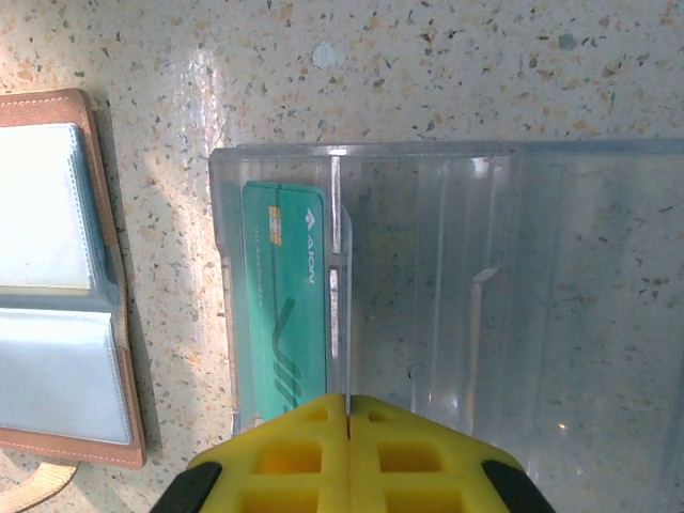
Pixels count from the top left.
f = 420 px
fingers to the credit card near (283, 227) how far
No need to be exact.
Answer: 5 cm.
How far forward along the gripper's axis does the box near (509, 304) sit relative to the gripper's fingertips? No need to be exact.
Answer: 5 cm.
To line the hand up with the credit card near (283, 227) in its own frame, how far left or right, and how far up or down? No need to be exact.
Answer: Left: 2 cm, up: 3 cm.
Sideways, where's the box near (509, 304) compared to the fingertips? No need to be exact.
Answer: Right: 5 cm.
